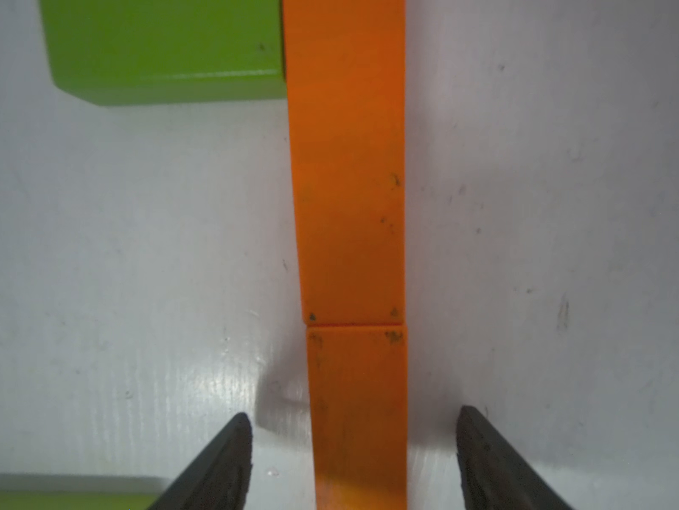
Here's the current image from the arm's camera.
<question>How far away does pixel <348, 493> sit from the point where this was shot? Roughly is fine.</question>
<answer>Around 8 cm</answer>
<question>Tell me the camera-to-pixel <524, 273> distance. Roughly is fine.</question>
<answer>Around 9 cm</answer>
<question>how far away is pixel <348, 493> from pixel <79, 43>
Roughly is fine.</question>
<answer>Around 14 cm</answer>
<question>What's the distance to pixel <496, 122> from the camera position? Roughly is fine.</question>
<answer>Around 8 cm</answer>
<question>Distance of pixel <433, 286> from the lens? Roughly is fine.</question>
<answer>Around 9 cm</answer>
